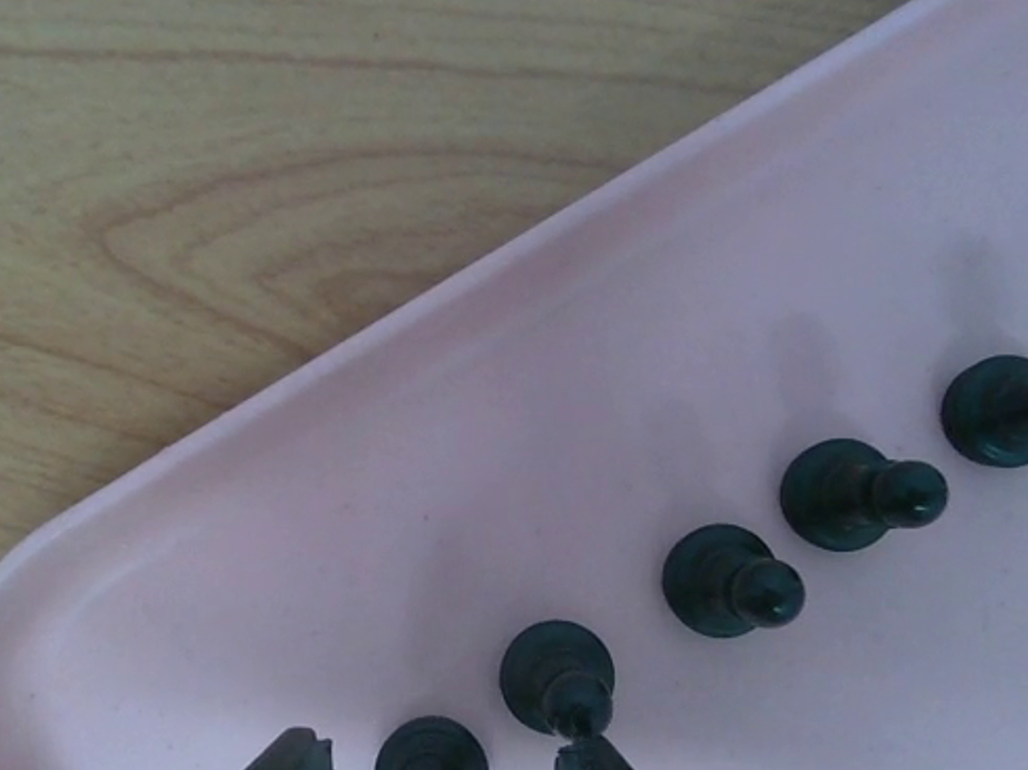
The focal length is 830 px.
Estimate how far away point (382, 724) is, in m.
0.117
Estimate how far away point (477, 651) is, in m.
0.117
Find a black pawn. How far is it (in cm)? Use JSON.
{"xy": [726, 588], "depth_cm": 10.3}
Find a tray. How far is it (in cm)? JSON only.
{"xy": [489, 466], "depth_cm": 11.7}
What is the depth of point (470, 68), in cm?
12.1
